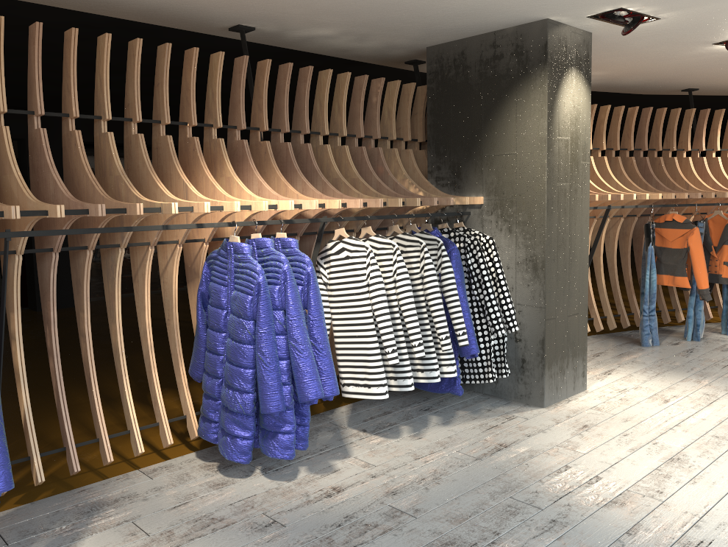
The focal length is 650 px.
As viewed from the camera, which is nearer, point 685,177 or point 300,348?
point 300,348

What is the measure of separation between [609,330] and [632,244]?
11722 mm

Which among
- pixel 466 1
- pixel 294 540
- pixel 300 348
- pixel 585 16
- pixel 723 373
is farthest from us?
pixel 723 373

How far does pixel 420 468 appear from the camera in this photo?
3784 millimetres

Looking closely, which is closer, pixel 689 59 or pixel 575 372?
pixel 575 372

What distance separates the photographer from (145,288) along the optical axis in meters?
3.98

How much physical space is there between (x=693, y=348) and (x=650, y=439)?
2.83 metres

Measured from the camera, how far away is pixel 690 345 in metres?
6.68

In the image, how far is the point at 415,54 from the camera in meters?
5.57

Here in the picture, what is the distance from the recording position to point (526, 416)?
183 inches

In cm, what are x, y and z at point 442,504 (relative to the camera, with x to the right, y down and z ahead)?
(40, 118, 334)

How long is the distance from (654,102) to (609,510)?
8.08 meters

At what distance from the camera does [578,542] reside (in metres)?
2.95

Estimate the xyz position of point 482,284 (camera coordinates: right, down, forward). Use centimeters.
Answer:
(84, 8, 463)

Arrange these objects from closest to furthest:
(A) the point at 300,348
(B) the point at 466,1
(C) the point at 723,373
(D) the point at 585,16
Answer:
(A) the point at 300,348, (B) the point at 466,1, (D) the point at 585,16, (C) the point at 723,373

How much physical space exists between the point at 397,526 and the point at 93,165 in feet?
29.7

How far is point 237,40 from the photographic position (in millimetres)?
5486

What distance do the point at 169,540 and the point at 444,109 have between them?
370 centimetres

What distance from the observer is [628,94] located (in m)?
8.86

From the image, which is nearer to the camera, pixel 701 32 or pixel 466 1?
pixel 466 1

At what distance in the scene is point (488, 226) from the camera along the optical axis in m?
5.02

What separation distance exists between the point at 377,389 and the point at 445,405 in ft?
3.47

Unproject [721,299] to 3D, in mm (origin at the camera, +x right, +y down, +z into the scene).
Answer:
(4201, 302, 7670)
